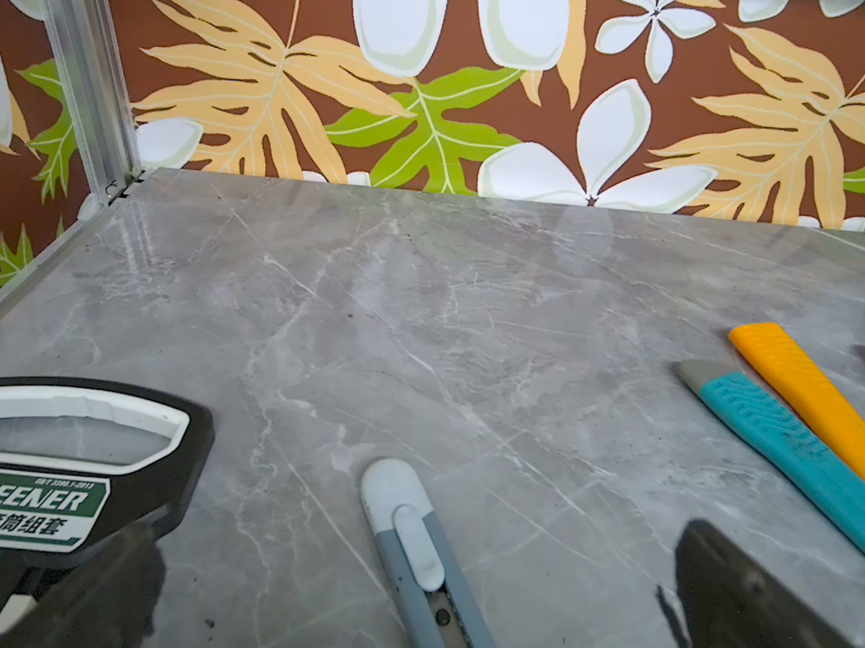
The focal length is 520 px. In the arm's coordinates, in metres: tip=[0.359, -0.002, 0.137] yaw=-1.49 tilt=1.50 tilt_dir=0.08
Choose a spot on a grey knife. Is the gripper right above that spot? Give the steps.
Grey knife: pixel (432, 612)
Going straight down, the gripper lands: below the image
Error right in the image ≈ 0.015 m
Error up in the image ≈ 0.051 m
Image right, in the arm's axes = (cos(yaw), sin(yaw)) = (cos(-1.49), sin(-1.49)) = (0.081, -0.997)
Image up, in the arm's axes = (-sin(yaw), cos(yaw)) = (0.997, 0.081)
Move = error right × image right + error up × image up = 0.015 × (0.081, -0.997) + 0.051 × (0.997, 0.081) = (0.052, -0.011) m
Goal = tip + move = (0.359, -0.002) + (0.052, -0.011) = (0.411, -0.013) m
Distance to move = √(0.052² + (-0.011)²) = 0.053 m
Lined up (within 0.02 m)? 0.053 ≥ 0.02, so no
